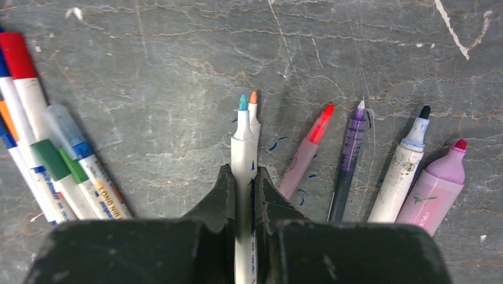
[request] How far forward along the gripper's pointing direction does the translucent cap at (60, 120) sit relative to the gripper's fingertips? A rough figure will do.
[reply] 5cm
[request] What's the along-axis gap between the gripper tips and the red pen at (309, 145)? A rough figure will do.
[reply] 2cm
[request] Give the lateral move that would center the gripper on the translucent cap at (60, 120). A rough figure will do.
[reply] Left by 13cm
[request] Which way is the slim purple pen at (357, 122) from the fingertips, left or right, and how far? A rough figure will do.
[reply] Right by 7cm
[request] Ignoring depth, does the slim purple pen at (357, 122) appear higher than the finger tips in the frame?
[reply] Yes
